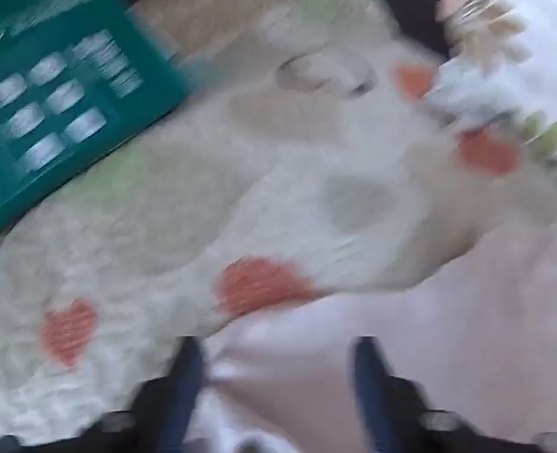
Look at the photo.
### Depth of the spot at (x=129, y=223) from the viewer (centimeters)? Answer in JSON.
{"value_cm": 29.9}

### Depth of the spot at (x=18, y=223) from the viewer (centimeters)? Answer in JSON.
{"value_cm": 27.3}

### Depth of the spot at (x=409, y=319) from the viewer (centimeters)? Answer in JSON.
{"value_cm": 29.7}

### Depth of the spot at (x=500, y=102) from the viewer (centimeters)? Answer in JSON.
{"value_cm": 45.3}

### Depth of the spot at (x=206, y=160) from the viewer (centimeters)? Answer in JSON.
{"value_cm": 36.2}

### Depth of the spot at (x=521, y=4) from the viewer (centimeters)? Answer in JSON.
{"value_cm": 41.1}

